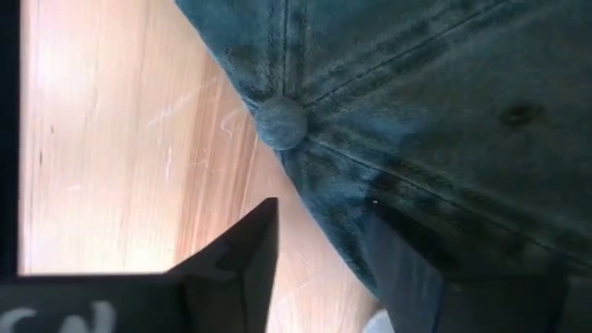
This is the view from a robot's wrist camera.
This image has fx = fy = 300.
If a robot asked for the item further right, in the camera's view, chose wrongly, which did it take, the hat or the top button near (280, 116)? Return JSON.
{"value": "the top button"}
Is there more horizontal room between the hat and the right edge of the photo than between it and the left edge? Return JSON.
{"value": "no"}
